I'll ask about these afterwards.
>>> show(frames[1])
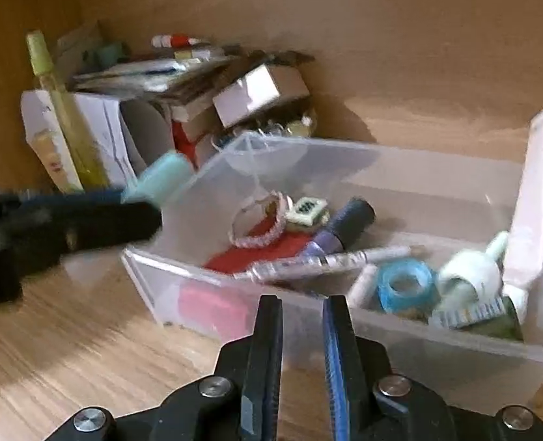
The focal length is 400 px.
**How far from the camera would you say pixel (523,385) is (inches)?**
6.1

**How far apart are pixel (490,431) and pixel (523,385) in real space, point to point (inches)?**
5.0

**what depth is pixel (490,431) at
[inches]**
2.5

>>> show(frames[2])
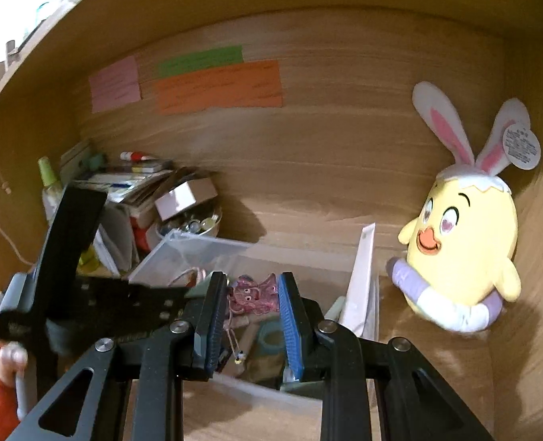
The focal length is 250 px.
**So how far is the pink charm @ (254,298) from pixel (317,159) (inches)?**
9.9

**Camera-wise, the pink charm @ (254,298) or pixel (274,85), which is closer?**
pink charm @ (254,298)

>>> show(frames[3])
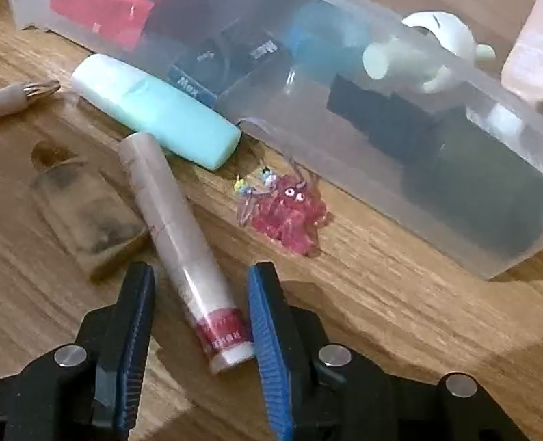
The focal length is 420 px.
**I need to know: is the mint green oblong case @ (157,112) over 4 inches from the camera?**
yes

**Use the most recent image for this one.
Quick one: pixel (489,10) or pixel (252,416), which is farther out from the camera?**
pixel (489,10)

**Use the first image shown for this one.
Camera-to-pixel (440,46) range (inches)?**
12.9

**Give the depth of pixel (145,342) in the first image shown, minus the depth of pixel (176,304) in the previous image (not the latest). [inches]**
4.1

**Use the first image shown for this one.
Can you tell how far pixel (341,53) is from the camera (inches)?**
15.0

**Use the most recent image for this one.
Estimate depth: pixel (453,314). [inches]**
5.9

